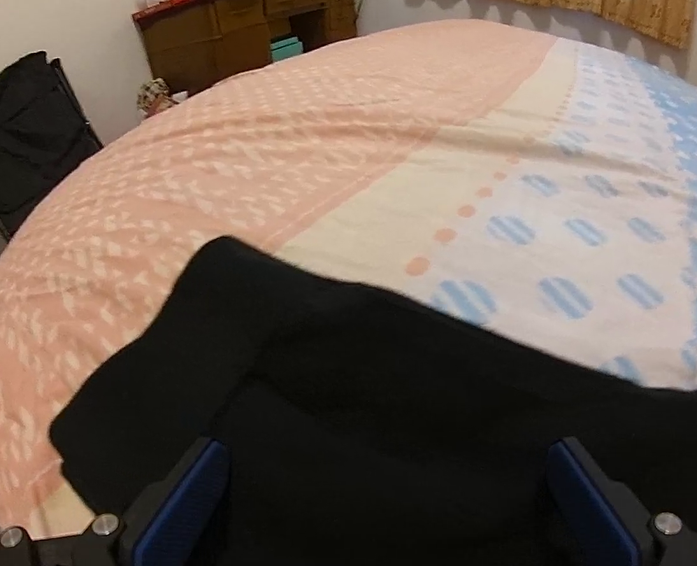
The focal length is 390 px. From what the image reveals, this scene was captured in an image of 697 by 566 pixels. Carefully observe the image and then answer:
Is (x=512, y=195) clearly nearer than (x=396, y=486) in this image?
No

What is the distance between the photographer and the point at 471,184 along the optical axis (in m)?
0.25

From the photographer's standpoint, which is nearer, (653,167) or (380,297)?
(380,297)

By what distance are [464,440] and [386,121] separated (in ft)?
0.93

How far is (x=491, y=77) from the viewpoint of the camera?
464 mm

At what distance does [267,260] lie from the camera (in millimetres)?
155

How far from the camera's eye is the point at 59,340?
165 millimetres

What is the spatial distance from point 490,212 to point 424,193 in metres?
0.04

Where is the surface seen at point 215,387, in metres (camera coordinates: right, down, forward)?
(-0.046, 0.035, 0.125)

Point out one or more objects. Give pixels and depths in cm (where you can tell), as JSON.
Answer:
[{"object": "black folding chair", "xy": [20, 132]}, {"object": "brown desk", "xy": [244, 30], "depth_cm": 141.7}]

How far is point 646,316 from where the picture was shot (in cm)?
16.5

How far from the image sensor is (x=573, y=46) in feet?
2.68

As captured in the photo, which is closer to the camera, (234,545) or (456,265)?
(234,545)

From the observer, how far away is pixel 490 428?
4.53 inches

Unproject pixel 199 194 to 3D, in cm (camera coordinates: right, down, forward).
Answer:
(-10.1, -6.2, 24.8)

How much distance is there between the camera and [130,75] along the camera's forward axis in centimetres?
151.4

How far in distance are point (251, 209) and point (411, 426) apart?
0.547 ft

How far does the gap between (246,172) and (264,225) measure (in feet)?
0.24
